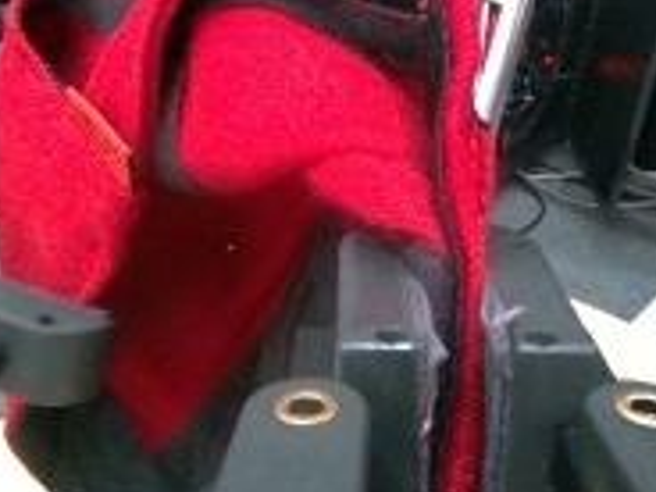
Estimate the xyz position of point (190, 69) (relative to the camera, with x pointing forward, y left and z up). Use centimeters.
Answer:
(12.6, 2.2, 2.8)

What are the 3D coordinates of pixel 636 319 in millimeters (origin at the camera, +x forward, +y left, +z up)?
(1692, -686, -162)

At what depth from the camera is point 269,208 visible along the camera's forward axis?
0.136m

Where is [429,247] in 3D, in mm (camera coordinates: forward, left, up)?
(95, -13, 0)

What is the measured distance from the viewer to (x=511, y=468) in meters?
0.079

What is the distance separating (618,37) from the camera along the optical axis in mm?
1854

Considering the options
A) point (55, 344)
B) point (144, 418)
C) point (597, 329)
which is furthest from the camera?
point (597, 329)

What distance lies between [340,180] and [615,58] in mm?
1962

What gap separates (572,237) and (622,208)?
0.836 feet

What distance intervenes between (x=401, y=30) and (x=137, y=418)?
3.86 inches

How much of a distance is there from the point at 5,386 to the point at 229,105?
0.250ft

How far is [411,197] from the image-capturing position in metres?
0.098

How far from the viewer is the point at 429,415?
0.083m

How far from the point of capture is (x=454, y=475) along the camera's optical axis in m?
0.085

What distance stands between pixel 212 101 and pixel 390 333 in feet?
0.189

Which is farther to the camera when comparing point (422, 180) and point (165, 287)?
point (165, 287)

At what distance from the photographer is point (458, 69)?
9.3 centimetres

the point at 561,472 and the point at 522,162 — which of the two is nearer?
the point at 561,472

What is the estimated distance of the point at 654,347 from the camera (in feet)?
1.989

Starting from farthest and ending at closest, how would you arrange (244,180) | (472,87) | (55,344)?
(55,344)
(244,180)
(472,87)

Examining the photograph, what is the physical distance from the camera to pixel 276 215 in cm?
13.7

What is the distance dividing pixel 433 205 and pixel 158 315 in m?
0.084

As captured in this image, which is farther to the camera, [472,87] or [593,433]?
[472,87]
